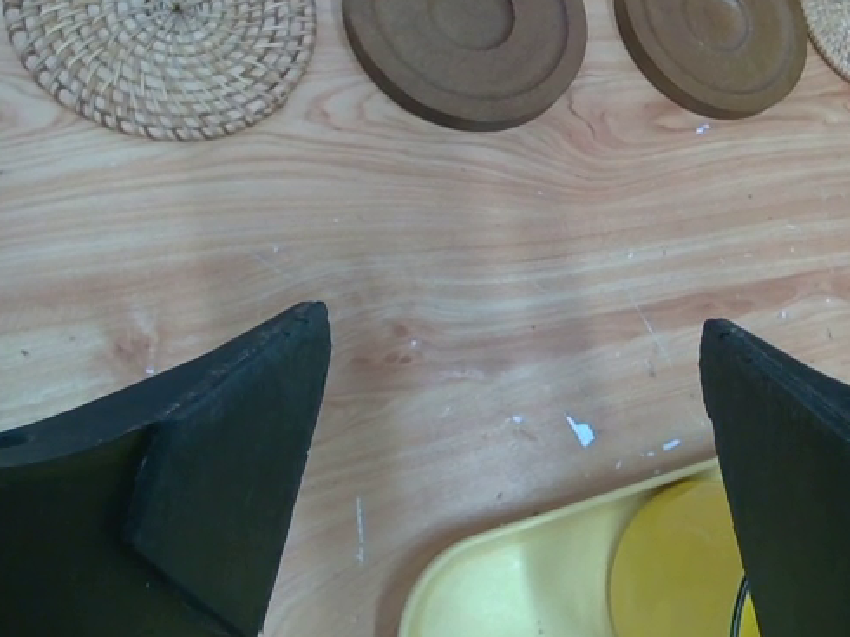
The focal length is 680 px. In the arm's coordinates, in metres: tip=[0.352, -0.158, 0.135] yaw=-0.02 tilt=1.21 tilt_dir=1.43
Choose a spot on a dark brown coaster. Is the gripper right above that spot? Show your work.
Dark brown coaster: at (464, 13)
Going straight down, the gripper lands at: (413, 385)
Offset right in the picture ≈ 0.008 m
Offset up in the picture ≈ 0.160 m
Picture right, in the arm's axes = (cos(yaw), sin(yaw)) = (cos(-0.02), sin(-0.02)) = (1.000, -0.020)
Picture up, in the arm's axes = (-sin(yaw), cos(yaw)) = (0.020, 1.000)
Move = offset right · picture right + offset up · picture up = 0.008 · (1.000, -0.020) + 0.160 · (0.020, 1.000) = (0.011, 0.160) m
Target = tip + move = (0.352, -0.158) + (0.011, 0.160) = (0.363, 0.002) m
Length of the move = √(0.011² + 0.160²) = 0.160 m
Lined up (within 0.02 m)? 0.160 ≥ 0.02, so no
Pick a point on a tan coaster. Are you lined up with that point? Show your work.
Tan coaster: at (160, 13)
Going straight down, the gripper lands at: (413, 385)
Offset right in the picture ≈ -0.111 m
Offset up in the picture ≈ 0.132 m
Picture right, in the arm's axes = (cos(yaw), sin(yaw)) = (cos(-0.02), sin(-0.02)) = (1.000, -0.020)
Picture up, in the arm's axes = (-sin(yaw), cos(yaw)) = (0.020, 1.000)
Move = offset right · picture right + offset up · picture up = -0.111 · (1.000, -0.020) + 0.132 · (0.020, 1.000) = (-0.108, 0.134) m
Target = tip + move = (0.352, -0.158) + (-0.108, 0.134) = (0.244, -0.024) m
Length of the move = √((-0.108)² + 0.134²) = 0.172 m
Lined up (within 0.02 m)? 0.172 ≥ 0.02, so no
